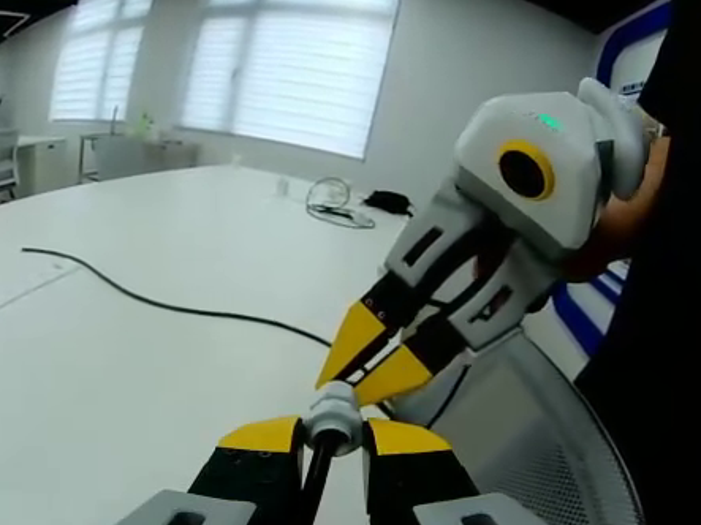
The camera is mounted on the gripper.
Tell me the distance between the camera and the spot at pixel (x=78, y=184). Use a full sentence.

The estimated depth of the spot at pixel (x=78, y=184) from the camera is 249.2 cm.

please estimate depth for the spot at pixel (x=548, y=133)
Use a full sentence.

From where the picture was taken, the spot at pixel (x=548, y=133) is about 11.0 cm away.

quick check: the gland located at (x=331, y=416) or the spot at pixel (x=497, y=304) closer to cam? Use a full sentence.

Between the gland located at (x=331, y=416) and the spot at pixel (x=497, y=304), the lens is nearest to the gland located at (x=331, y=416).

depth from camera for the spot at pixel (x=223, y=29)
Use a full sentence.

The depth of the spot at pixel (x=223, y=29) is 227.5 cm.

